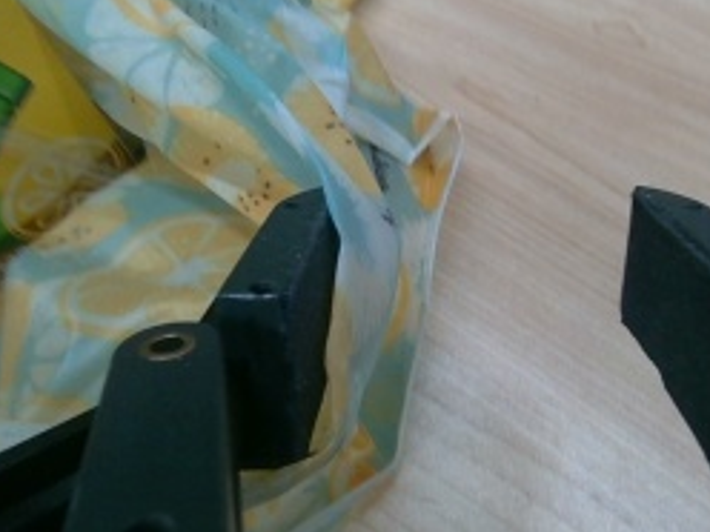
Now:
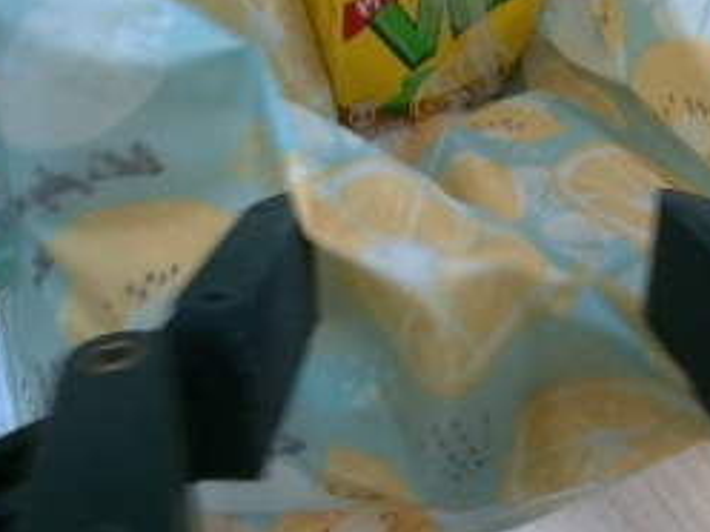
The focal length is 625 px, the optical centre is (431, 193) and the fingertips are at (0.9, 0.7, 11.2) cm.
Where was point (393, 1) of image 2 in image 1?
out of view
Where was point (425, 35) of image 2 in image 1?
out of view
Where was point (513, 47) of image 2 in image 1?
[95, 132]
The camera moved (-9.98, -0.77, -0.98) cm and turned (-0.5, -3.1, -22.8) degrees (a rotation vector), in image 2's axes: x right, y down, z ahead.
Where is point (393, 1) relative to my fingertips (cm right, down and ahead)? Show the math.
Match in image 1: out of view, so can't triangulate
Depth by eye ≈ 15.1 cm
Right of the camera = (x − centre x) × depth / focal length = (393 − 431) × 15.1 / 625 = -0.9 cm
Down from the camera = (y − centre y) × depth / focal length = (1 − 193) × 15.1 / 625 = -4.6 cm
From the fingertips = (right, down, depth) − fingertips = (-0.9, -4.6, 15.1) − (0.9, 0.7, 11.2) = (-1.8, -5.3, 3.9) cm
Is that point where the fingertips would close? no
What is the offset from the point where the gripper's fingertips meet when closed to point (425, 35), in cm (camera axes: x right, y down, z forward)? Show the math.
Match in image 1: out of view, so can't triangulate
Depth by eye ≈ 16.9 cm
Right of the camera = (x − centre x) × depth / focal length = (425 − 431) × 16.9 / 625 = -0.2 cm
Down from the camera = (y − centre y) × depth / focal length = (35 − 193) × 16.9 / 625 = -4.3 cm
From the fingertips = (right, down, depth) − fingertips = (-0.2, -4.3, 16.9) − (0.9, 0.7, 11.2) = (-1.1, -5.0, 5.7) cm
Is that point where the fingertips would close? no
